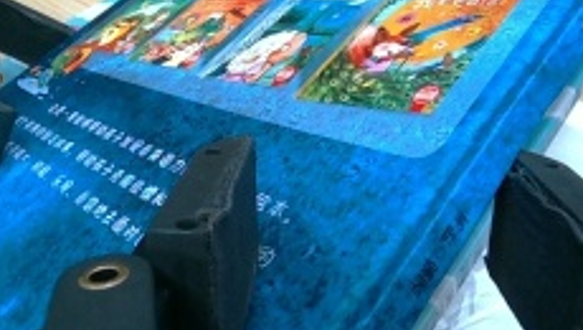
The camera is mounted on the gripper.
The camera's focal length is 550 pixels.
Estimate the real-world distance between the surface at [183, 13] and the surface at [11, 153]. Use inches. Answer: approximately 3.1 inches
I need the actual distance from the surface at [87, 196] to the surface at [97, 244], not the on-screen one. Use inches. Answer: approximately 0.9 inches
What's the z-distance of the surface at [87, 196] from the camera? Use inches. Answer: approximately 5.7 inches
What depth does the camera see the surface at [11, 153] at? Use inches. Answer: approximately 7.4 inches
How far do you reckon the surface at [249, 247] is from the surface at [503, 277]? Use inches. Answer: approximately 1.7 inches
